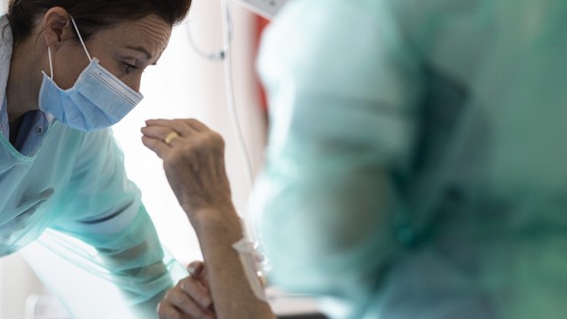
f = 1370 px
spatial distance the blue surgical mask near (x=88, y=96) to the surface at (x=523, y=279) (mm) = 851
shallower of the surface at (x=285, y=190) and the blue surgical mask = surface at (x=285, y=190)
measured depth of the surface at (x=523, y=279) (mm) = 1073
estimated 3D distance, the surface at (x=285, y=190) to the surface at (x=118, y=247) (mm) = 882
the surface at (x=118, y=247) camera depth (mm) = 1940
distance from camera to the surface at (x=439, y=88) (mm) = 1094
